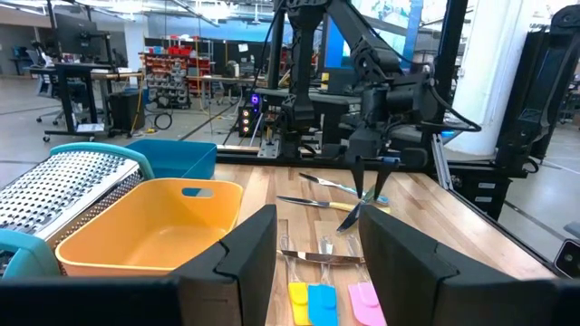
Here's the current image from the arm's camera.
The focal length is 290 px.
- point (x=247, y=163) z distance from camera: 24.7 inches
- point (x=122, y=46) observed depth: 148.4 inches
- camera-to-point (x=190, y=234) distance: 14.6 inches
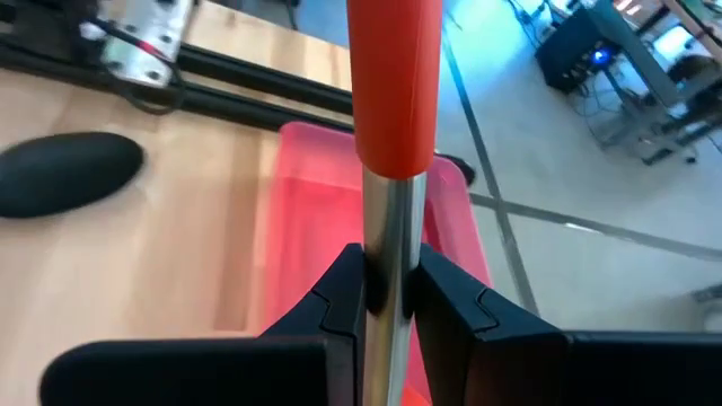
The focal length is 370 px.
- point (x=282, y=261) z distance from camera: 12.4 inches
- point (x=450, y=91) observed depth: 92.4 inches
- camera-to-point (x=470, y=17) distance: 124.2 inches
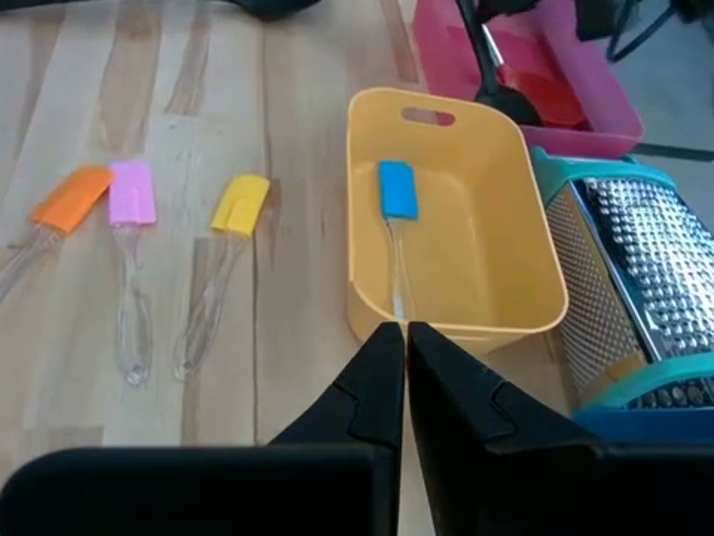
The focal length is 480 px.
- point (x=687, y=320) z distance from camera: 11.4 inches
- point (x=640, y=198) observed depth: 14.3 inches
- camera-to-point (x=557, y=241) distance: 14.8 inches
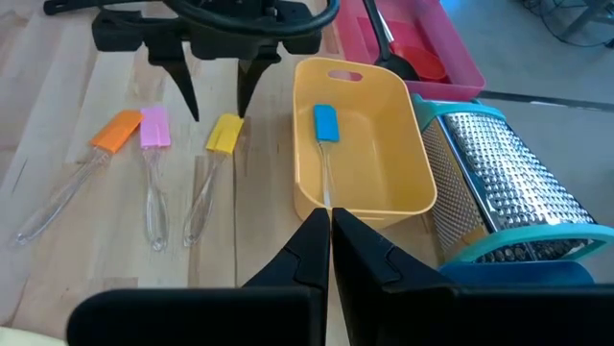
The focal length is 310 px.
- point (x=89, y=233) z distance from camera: 11.8 inches
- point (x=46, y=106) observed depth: 14.0 inches
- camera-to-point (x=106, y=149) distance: 13.4 inches
